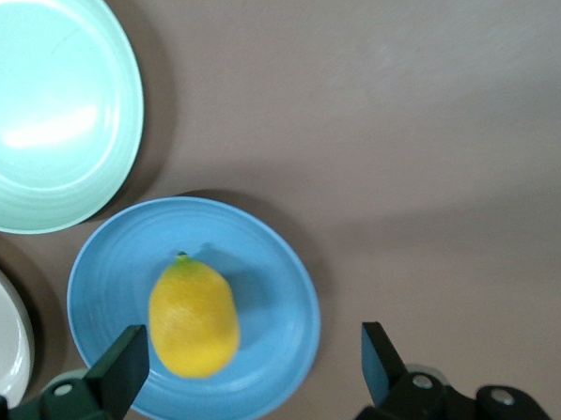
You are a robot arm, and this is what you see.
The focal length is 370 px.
Swiping the lemon away from the gripper: right or left, from the camera's view?
left
To move the lemon toward the middle of the image, do I slide it left or right?
right
